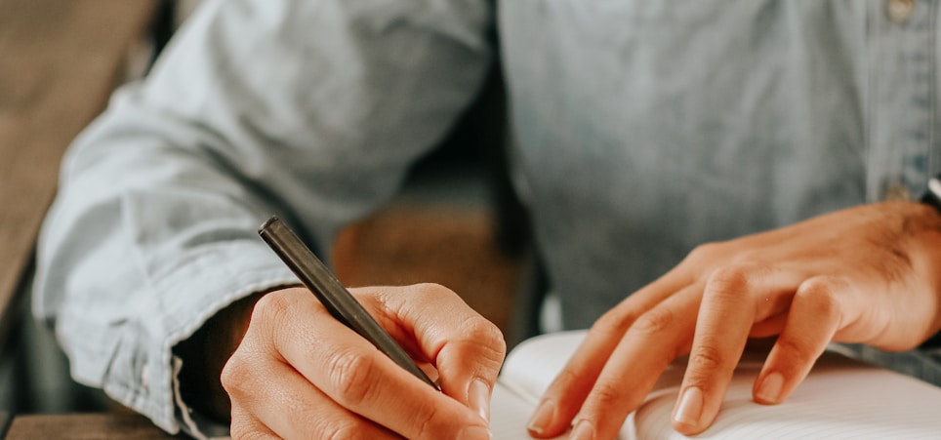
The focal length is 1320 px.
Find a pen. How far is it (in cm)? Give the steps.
Location: (334, 292)
Edges: (264, 223), (439, 389)
Size in pixels = sqrt((439 - 264)^2 + (389 - 223)^2) = 241 px
Actual size ≈ 9.5 cm
Depth = focal length * actual size / size in pixels = 1320 * 9.5 / 241 = 52.0 cm
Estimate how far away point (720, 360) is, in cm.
61.6
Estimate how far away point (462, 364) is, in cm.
50.9
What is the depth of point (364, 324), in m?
0.520
